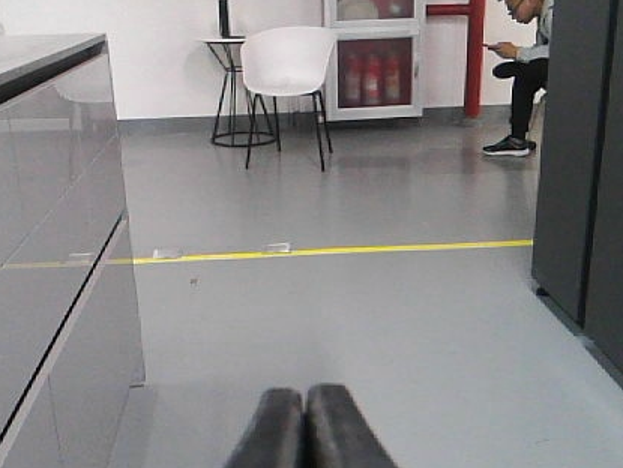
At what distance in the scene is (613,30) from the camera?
1781 millimetres

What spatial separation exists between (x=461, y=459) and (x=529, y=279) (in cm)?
103.4

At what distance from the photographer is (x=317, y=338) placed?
207.7cm

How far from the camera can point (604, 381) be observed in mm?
1820

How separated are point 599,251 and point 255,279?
110.8cm

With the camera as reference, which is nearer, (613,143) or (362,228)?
(613,143)

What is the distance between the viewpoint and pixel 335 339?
206.5cm

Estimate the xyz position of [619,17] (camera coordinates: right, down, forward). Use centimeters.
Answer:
(70.8, -50.0, 173.6)

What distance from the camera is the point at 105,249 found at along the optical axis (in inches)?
58.29

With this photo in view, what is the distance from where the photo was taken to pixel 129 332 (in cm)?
166.6

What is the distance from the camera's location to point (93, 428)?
127.1 centimetres

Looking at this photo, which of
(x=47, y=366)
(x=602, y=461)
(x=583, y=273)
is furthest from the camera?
(x=583, y=273)

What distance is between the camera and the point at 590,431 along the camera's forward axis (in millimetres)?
1627

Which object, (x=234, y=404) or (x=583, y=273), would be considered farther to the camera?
(x=583, y=273)

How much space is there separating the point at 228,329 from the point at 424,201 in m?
1.468

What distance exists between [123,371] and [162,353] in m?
0.459

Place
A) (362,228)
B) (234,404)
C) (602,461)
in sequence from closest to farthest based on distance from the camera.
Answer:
(602,461) → (234,404) → (362,228)

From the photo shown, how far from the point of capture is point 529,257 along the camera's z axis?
2635 mm

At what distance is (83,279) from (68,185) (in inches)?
6.65

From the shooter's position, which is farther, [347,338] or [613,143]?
[347,338]

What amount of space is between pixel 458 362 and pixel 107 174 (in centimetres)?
101.5

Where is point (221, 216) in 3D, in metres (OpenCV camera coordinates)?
(-0.394, -0.074, 3.191)

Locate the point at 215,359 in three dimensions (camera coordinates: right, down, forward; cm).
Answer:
(-26.0, 33.7, 196.9)
